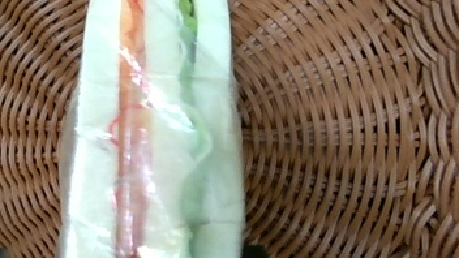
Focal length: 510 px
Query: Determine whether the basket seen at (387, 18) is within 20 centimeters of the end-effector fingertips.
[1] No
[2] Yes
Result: [2]
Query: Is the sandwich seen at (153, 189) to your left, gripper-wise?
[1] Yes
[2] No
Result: [2]
